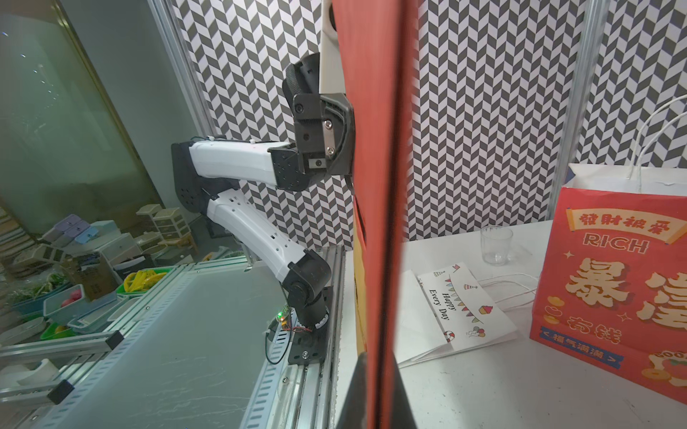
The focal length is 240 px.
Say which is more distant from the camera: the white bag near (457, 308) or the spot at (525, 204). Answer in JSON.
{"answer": "spot at (525, 204)"}
